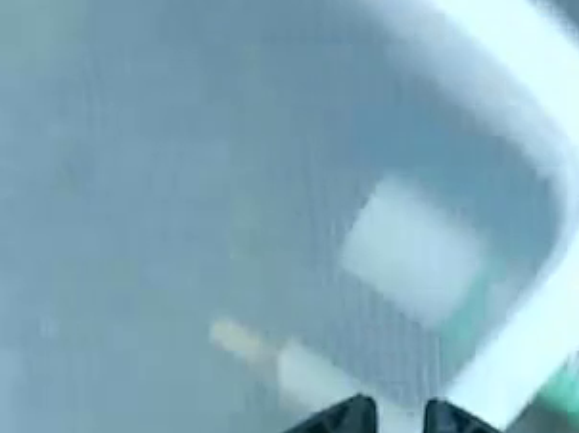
**Question:** Are the camera and pixel (41, 48) separated by more than 40 cm?
**Answer:** No.

**Question:** Are the camera and pixel (403, 152) separated by more than 20 cm?
**Answer:** No.

**Question:** Are the camera and pixel (171, 100) separated by more than 30 cm?
**Answer:** No.

